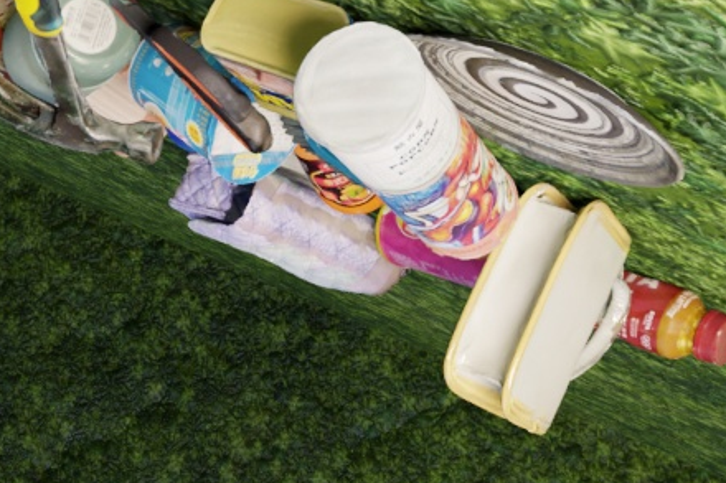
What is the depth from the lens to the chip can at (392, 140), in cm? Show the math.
Edge pixels: (324, 36), (484, 256)
Real size across the line of sight ≈ 15.5 cm
Size in pixels = √((484 − 324)² + (256 − 36)²) = 272 px
Focal length ≈ 1510 px
Depth = focal length × real size ÷ size in pixels = 1510 × 15.5 ÷ 272 = 86.0 cm
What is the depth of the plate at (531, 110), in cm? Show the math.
Edge pixels: (423, 59), (684, 165)
Real size across the line of sight ≈ 15.5 cm
Size in pixels = √((684 − 423)² + (165 − 59)²) = 282 px
Depth = focal length × real size ÷ size in pixels = 1510 × 15.5 ÷ 282 = 83.0 cm
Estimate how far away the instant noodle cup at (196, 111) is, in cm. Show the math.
Edge pixels: (138, 49), (277, 171)
Real size across the line of sight ≈ 13.2 cm
Size in pixels = √((277 − 138)² + (171 − 49)²) = 185 px
Depth = focal length × real size ÷ size in pixels = 1510 × 13.2 ÷ 185 = 107.7 cm
